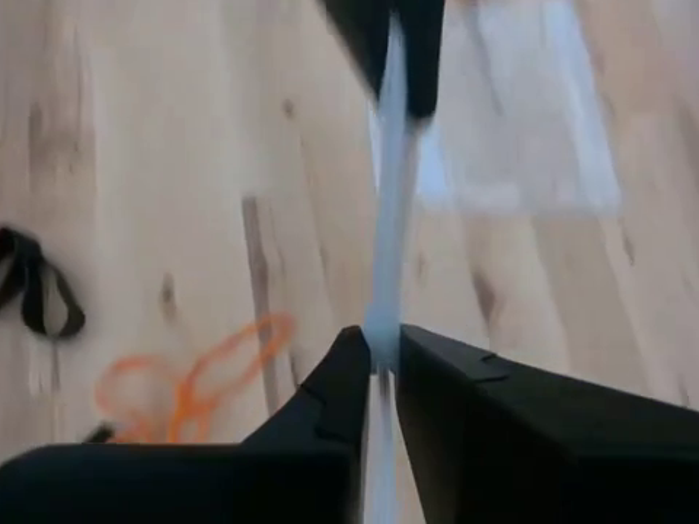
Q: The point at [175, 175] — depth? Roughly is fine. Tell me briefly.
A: In this image, the depth of the point at [175, 175] is roughly 295 millimetres.
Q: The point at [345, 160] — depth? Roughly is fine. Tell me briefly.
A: In this image, the depth of the point at [345, 160] is roughly 302 millimetres.
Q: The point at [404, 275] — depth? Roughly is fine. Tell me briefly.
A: In this image, the depth of the point at [404, 275] is roughly 284 millimetres.
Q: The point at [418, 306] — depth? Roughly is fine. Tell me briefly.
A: In this image, the depth of the point at [418, 306] is roughly 280 millimetres.
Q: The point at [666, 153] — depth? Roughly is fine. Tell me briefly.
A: In this image, the depth of the point at [666, 153] is roughly 314 millimetres.
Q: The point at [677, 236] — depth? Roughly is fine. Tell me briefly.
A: In this image, the depth of the point at [677, 236] is roughly 298 millimetres.
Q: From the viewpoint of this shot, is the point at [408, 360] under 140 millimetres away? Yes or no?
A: yes
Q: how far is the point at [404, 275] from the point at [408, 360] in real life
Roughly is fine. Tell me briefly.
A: The 3D distance between the point at [408, 360] and the point at [404, 275] comes to 196 millimetres.
